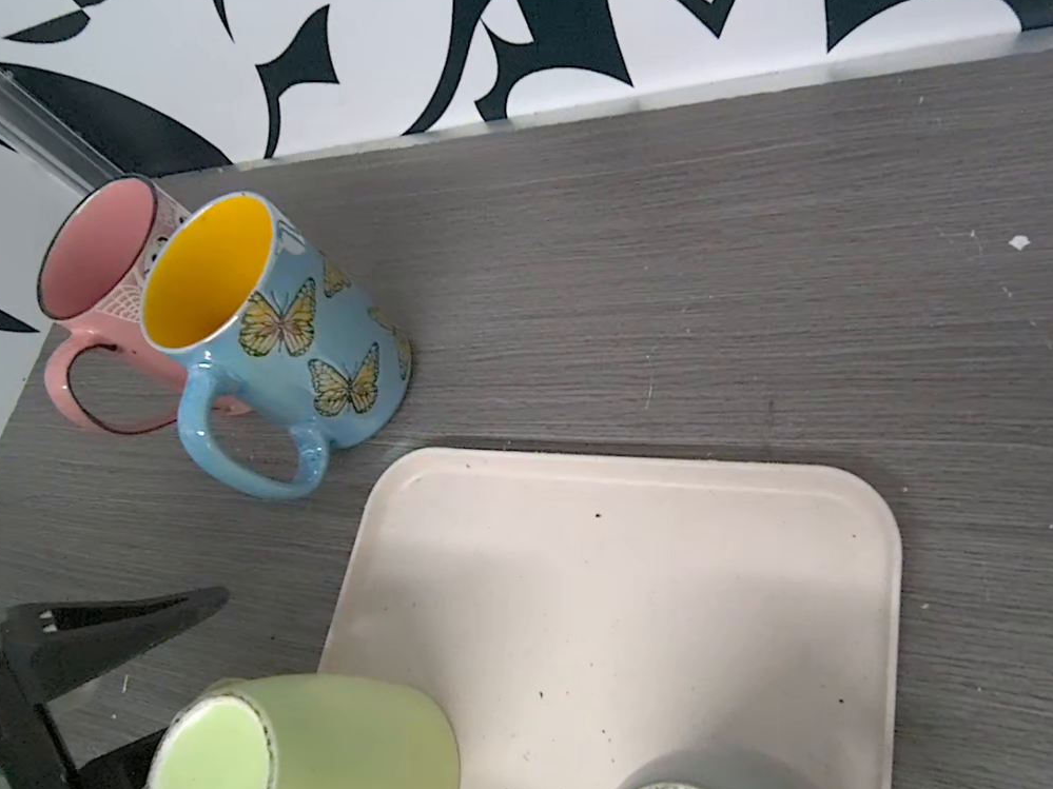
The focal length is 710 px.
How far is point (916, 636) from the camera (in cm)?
28.0
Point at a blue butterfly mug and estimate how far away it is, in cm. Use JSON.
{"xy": [279, 336], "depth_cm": 34.1}
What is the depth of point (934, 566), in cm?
28.6
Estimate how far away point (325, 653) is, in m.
0.365
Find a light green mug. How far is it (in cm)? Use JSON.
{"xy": [300, 770], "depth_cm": 25.2}
